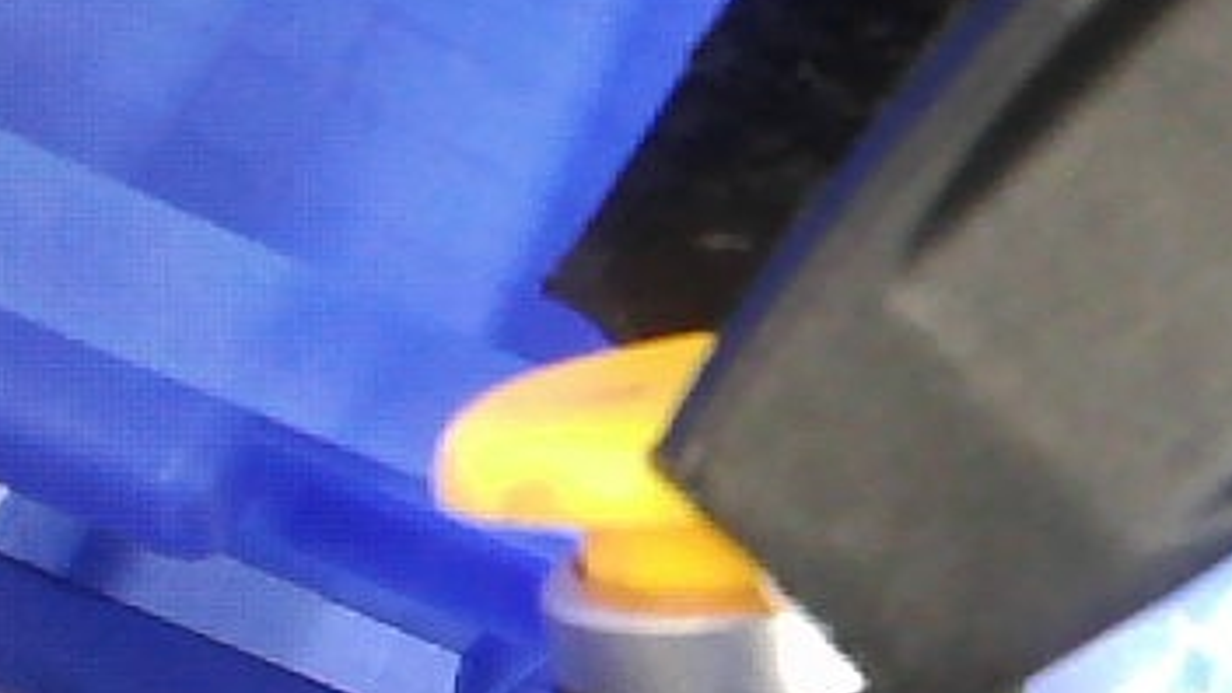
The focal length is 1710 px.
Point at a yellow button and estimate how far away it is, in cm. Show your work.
Pixel: (551, 449)
Edge pixels: (563, 364), (616, 603)
Span in the image = sqrt((616 - 563)^2 + (603 - 364)^2) = 245 px
Real span: about 1.6 cm
Depth = focal length * real span / span in the image = 1710 * 1.6 / 245 = 11.2 cm
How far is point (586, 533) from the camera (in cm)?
10.9
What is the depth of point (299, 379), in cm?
15.9
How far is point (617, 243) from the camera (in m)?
0.12
